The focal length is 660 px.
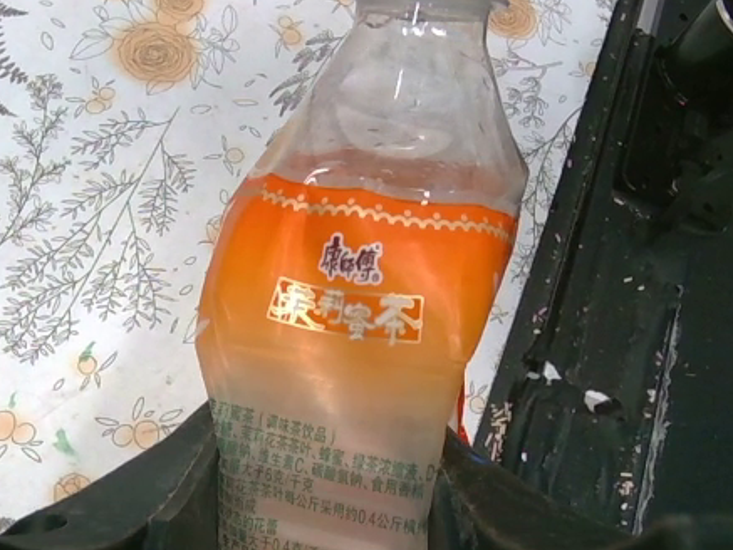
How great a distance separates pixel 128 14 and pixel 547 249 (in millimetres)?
269

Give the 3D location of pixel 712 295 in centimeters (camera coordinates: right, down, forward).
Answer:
(19.3, 1.2, 37.8)

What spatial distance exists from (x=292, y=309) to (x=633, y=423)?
0.290m

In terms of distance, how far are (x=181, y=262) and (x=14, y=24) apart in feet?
0.549

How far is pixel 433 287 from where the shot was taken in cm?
9.5

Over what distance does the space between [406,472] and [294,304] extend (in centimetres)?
2.9

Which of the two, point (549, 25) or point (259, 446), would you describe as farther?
point (549, 25)

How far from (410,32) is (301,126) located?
2.6 centimetres

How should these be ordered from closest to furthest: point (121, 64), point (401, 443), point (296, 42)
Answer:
1. point (401, 443)
2. point (121, 64)
3. point (296, 42)

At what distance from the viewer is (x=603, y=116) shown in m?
0.419

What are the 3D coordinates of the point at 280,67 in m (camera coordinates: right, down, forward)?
(-0.049, -0.116, 0.378)

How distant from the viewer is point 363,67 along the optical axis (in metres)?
0.117

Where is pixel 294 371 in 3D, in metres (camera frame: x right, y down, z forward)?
(-0.011, 0.014, 0.095)

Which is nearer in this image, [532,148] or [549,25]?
[532,148]

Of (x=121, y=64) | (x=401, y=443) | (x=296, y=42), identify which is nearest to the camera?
(x=401, y=443)

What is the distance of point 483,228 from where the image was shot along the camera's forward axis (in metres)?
0.101

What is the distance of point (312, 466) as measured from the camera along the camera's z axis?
9.4 cm

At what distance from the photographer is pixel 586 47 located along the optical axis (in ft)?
1.435

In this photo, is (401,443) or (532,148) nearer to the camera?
(401,443)

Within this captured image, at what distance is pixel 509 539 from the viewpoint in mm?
65

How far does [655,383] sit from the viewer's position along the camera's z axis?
350 millimetres

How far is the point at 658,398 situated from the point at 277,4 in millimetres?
307

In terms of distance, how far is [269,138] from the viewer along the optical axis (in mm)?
356
